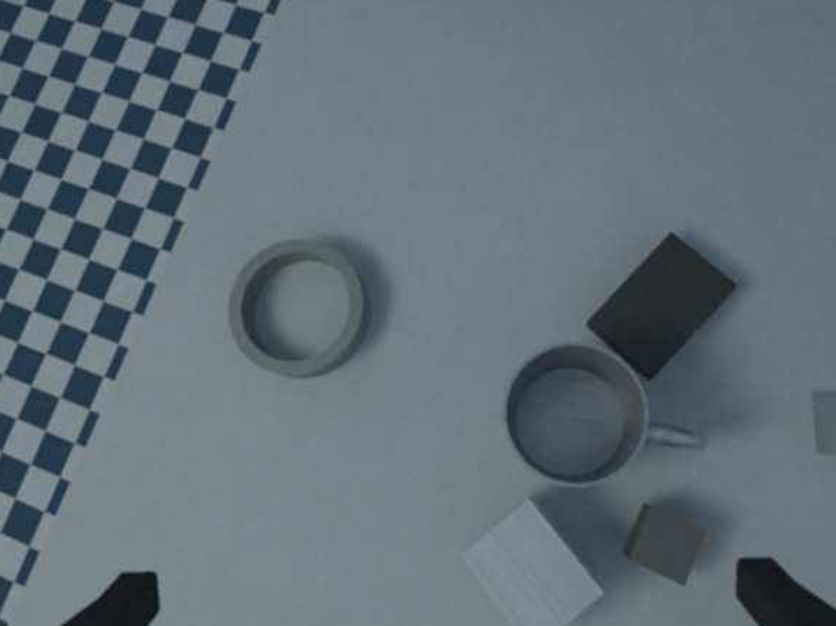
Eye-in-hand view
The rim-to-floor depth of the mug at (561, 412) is 3 in.
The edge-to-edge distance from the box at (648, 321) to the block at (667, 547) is 3 in.
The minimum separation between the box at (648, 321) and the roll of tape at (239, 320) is 6 in.
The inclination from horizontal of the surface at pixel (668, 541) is 0 degrees.
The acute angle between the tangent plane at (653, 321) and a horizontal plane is 0 degrees.
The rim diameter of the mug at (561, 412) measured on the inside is 3 in.
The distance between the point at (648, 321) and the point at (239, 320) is 11 in.
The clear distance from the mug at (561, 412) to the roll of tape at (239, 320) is 4 in.
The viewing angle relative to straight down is 15 degrees.
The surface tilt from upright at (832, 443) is 0 degrees.
